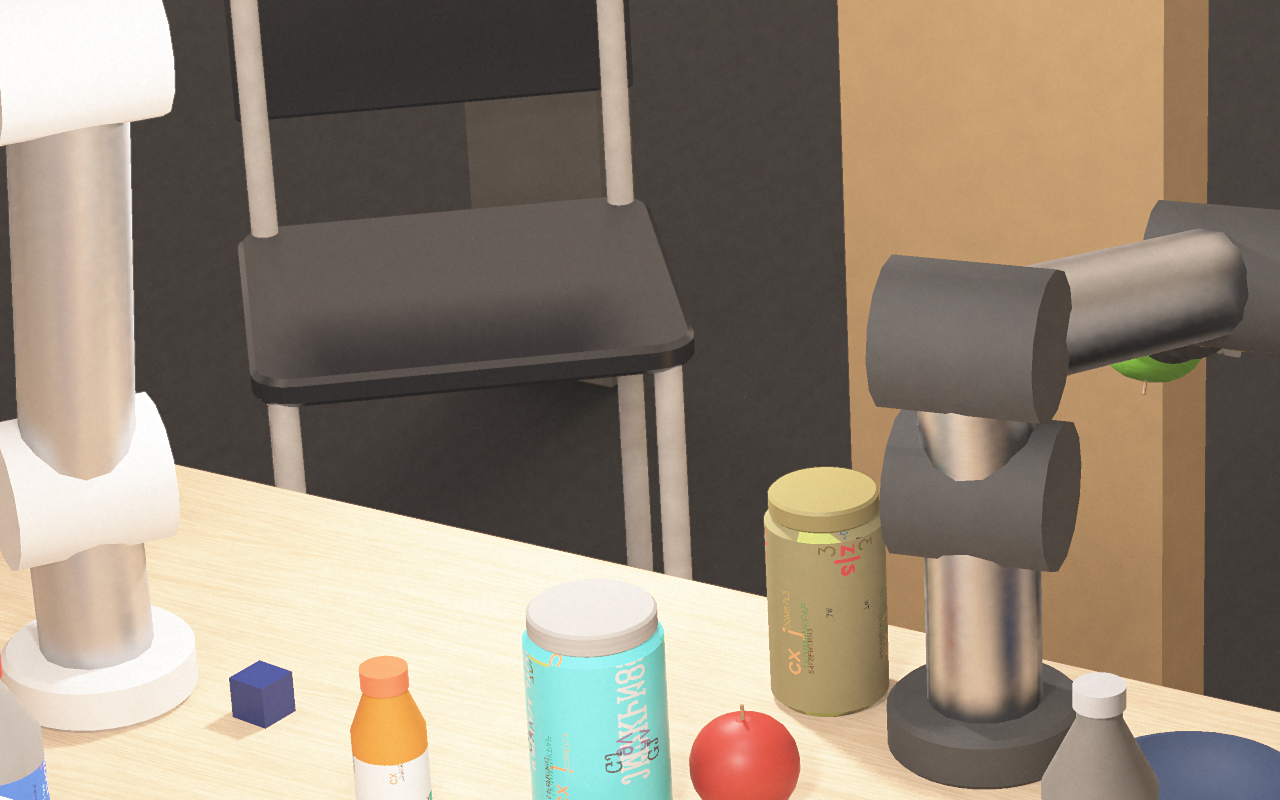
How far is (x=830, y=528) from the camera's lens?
8.751 feet

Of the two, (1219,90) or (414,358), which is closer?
(414,358)

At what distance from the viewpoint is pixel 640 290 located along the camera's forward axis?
4.22 metres

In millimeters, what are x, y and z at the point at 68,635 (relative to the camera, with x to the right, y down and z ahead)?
(-378, 156, 2755)

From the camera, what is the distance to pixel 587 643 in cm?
251.5

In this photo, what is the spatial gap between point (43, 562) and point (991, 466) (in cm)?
63.1

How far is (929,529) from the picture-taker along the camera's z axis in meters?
2.58

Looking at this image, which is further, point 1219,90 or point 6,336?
point 1219,90

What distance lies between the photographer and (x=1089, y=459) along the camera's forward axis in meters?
3.73

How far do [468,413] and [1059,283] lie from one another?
2601 millimetres

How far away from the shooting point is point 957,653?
2.62 m

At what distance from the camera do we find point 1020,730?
262.6cm

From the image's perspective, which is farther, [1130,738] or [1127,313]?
[1127,313]

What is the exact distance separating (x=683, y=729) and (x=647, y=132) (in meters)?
3.29

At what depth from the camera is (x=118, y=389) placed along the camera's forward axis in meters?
2.67

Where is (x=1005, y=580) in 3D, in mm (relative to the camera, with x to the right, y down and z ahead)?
(228, 112, 2597)

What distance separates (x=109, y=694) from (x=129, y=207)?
34.4 centimetres

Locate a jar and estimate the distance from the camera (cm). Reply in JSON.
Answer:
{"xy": [596, 693], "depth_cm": 252.5}
